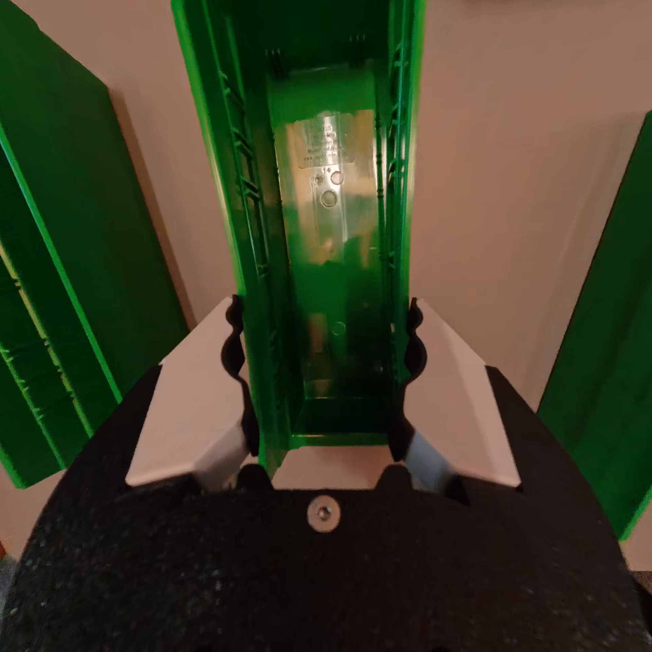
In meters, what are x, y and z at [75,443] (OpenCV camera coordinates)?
(-0.205, 0.097, 0.225)

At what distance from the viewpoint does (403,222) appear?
0.126 metres

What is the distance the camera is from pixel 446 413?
0.073 meters

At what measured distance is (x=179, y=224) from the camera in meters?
0.232

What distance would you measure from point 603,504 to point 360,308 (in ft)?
0.694

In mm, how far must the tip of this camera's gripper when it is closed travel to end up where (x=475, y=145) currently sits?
170

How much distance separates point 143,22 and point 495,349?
14.61 inches

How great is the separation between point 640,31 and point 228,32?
260mm

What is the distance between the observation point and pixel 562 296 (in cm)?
22.8

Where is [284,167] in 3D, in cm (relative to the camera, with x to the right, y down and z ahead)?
(-2.9, -11.0, 19.0)

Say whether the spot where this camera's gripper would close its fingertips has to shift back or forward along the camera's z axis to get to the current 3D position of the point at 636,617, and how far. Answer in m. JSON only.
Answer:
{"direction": "back", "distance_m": 0.111}

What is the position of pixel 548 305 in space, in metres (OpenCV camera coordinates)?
(0.188, -0.017, 0.231)

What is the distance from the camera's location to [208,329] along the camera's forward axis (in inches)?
4.16

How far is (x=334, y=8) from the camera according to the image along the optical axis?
0.139 m

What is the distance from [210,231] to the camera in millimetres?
233

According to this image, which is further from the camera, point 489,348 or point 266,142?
point 489,348

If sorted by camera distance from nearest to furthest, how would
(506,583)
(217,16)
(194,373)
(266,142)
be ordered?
(506,583) < (194,373) < (217,16) < (266,142)

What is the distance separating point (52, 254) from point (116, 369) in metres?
0.069

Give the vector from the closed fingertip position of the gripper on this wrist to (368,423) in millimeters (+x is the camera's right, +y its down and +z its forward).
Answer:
(31, 86, 46)

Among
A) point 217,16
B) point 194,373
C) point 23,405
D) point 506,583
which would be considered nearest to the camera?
point 506,583

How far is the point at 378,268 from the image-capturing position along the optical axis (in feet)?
0.654

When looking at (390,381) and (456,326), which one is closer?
(390,381)

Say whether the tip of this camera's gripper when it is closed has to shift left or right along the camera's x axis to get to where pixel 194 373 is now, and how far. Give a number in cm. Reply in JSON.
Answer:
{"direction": "left", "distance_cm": 4.1}

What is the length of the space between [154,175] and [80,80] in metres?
0.062

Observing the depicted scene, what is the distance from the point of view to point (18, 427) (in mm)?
191

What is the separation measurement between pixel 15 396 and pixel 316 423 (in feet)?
0.699

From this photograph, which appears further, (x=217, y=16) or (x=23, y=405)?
(x=23, y=405)
